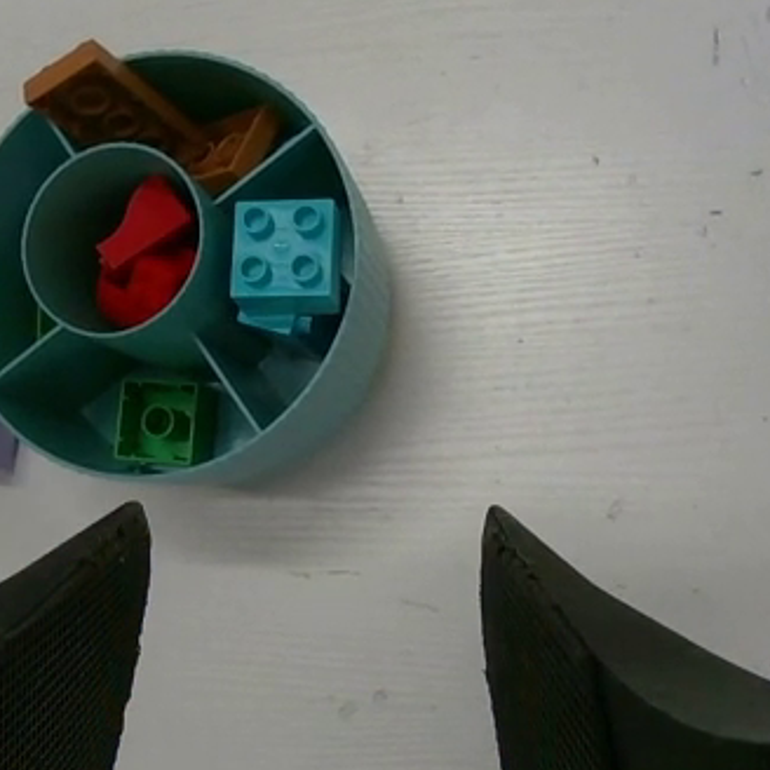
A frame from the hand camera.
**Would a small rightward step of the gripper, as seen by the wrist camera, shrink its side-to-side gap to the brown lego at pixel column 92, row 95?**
no

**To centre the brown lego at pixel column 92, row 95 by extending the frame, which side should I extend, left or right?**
left

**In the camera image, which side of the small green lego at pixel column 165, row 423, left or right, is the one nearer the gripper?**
right

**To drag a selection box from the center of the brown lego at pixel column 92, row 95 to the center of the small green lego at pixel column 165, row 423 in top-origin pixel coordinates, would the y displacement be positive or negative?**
positive

